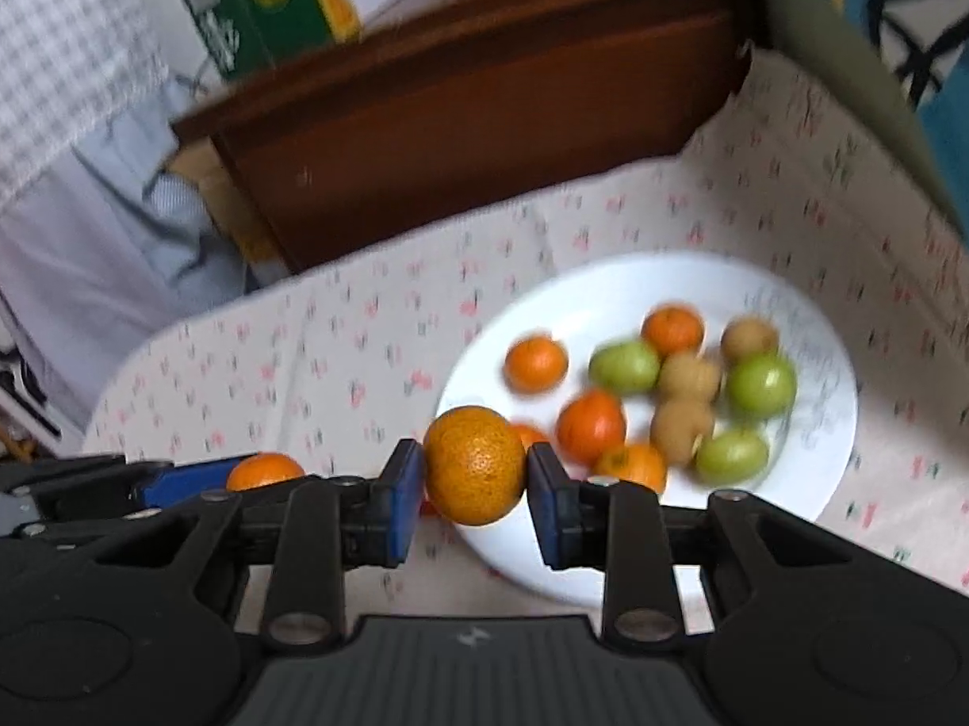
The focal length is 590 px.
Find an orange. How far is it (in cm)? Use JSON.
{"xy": [473, 446], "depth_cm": 13.8}
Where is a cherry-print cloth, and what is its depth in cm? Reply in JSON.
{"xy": [794, 170], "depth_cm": 30.8}
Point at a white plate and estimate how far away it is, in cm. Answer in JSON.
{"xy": [600, 303], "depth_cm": 33.0}
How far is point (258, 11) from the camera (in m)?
0.374
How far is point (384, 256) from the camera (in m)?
0.457
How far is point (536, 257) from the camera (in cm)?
39.5
